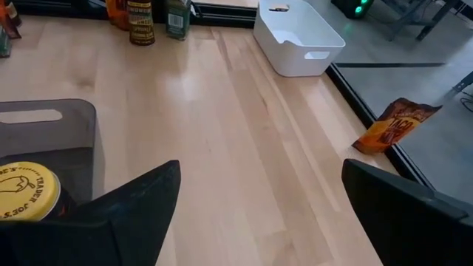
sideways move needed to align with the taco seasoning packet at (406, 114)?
right 0.245 metres

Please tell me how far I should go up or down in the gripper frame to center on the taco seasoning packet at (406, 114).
down 0.044 metres

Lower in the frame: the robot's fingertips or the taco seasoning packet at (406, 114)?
the robot's fingertips

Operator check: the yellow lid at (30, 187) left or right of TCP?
left

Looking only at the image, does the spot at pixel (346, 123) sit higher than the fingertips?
yes

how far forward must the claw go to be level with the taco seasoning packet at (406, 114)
0.246 metres

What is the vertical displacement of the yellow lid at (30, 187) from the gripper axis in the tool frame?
down 0.041 metres

